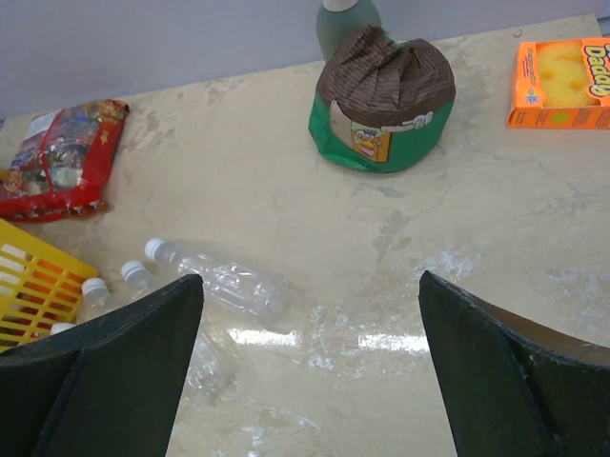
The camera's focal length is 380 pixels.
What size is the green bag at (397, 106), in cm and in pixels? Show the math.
True size ≈ 15.9 cm
Opposite edges: (318, 84), (446, 120)
Size in pixels = √((446 − 318)² + (120 − 84)²) = 133 px
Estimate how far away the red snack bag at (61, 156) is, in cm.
67.5
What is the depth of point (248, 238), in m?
0.524
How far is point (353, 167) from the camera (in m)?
0.498
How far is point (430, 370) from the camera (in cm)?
40.0
